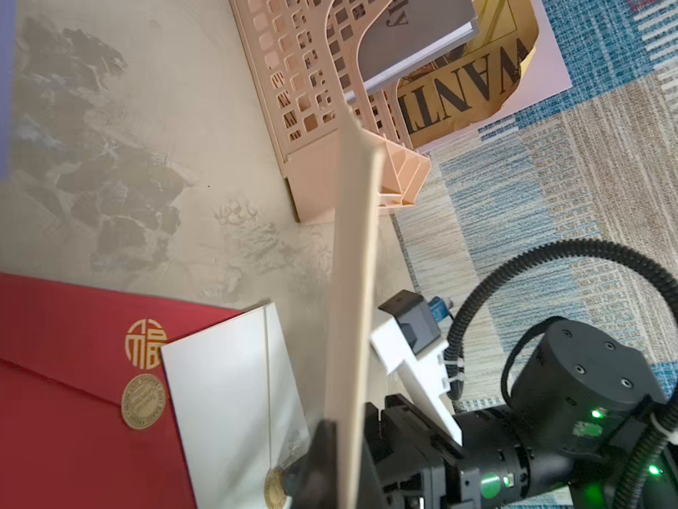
<question>How far off is the round gold seal at pixel (146, 394) from whoever took this picture (centimeters)? Leave out the unit.</question>
<answer>19.5</answer>
<question>Find the true width of the round gold seal at pixel (146, 394). (Unit: centimeters) Leave out the unit.</question>
<answer>2.1</answer>
